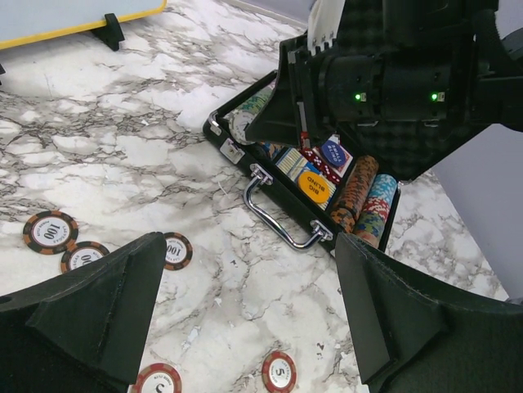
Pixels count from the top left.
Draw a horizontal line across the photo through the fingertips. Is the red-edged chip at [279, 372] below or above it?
below
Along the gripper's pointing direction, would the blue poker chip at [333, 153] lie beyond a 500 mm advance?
no
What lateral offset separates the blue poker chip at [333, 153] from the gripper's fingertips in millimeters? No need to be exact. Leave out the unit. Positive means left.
-113
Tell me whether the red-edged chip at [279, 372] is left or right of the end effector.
right
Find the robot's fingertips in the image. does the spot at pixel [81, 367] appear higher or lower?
lower
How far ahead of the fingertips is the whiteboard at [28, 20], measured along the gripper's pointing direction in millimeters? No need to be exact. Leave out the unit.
259
